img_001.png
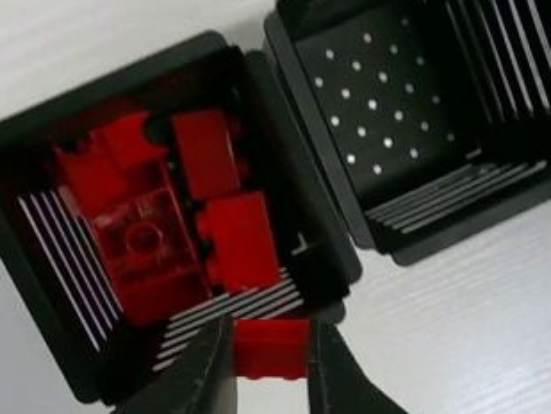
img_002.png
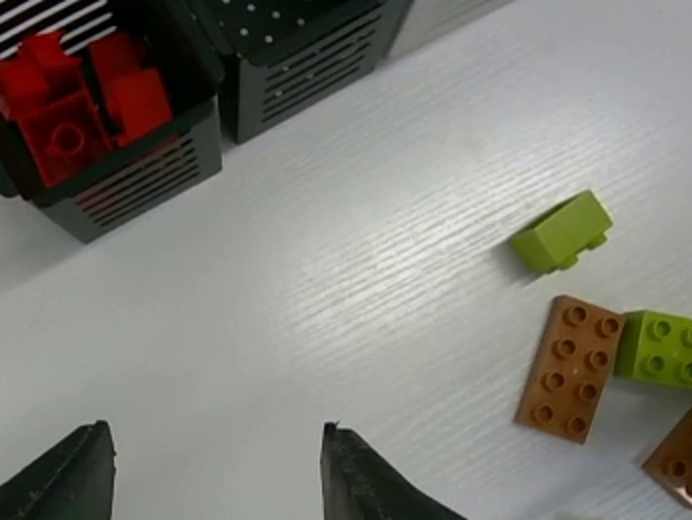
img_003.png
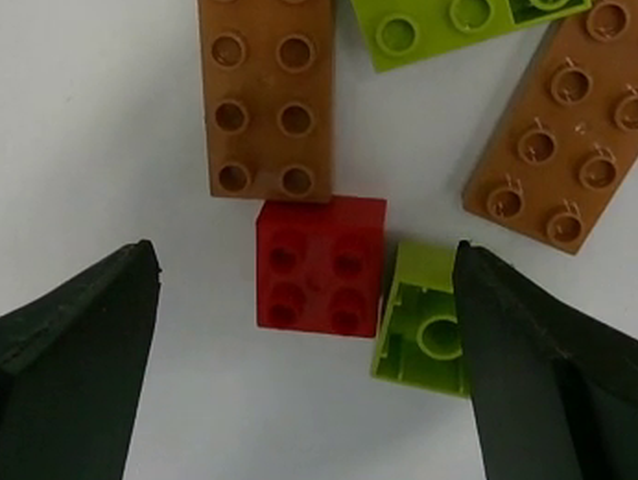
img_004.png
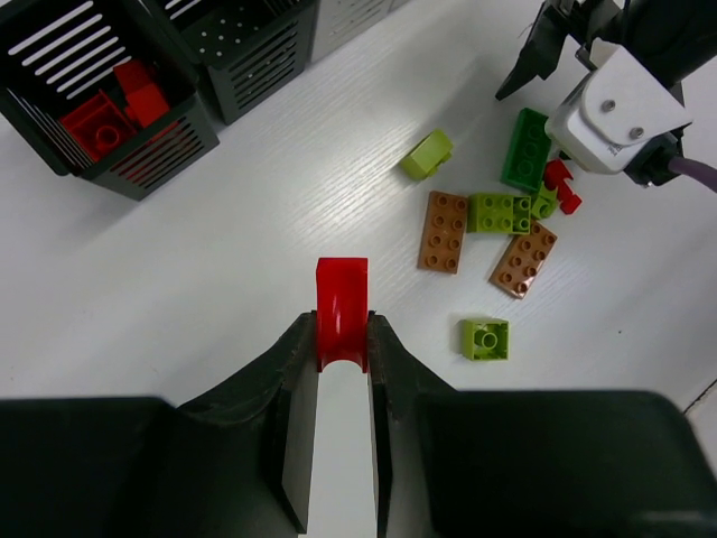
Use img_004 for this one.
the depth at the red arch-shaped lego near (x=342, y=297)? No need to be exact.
14 centimetres.
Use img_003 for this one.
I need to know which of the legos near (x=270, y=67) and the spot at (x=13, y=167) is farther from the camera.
The spot at (x=13, y=167).
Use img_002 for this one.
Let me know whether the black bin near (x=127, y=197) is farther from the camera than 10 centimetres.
Yep.
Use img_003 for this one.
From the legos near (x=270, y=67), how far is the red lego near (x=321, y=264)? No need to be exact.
5 centimetres.
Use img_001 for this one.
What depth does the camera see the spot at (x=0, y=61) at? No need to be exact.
28 centimetres.
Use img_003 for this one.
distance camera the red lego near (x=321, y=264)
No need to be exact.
18 centimetres.
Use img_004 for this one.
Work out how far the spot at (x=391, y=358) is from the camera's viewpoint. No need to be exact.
10 centimetres.
